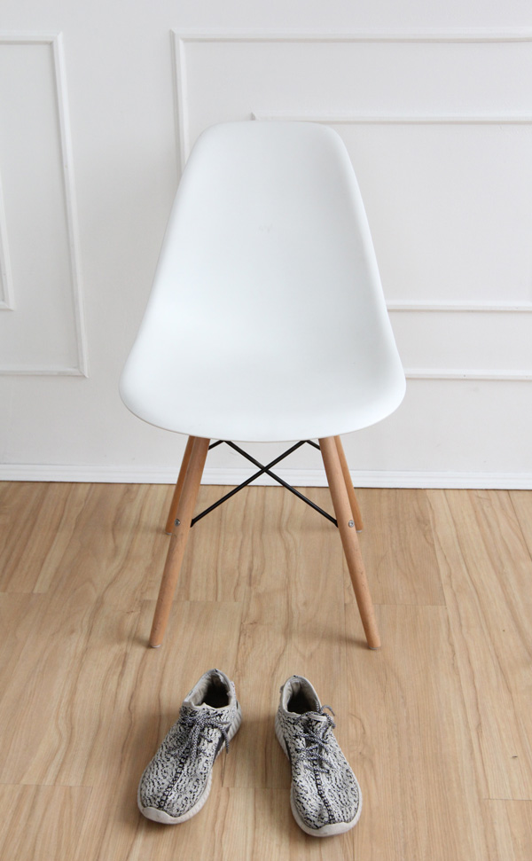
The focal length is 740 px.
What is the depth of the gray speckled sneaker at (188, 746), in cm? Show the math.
Edge pixels: (225, 675), (152, 821)
True span across the view ≈ 23.9 cm
Apparent span = √((225 − 152)² + (821 − 675)²) = 163 px
Depth = focal length × true span / apparent span = 740 × 23.9 / 163 = 108.5 cm
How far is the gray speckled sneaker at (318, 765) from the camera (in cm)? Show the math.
Edge pixels: (301, 676), (333, 835)
True span across the view ≈ 23.5 cm
Apparent span = √((333 − 301)² + (835 − 676)²) = 162 px
Depth = focal length × true span / apparent span = 740 × 23.5 / 162 = 107.3 cm
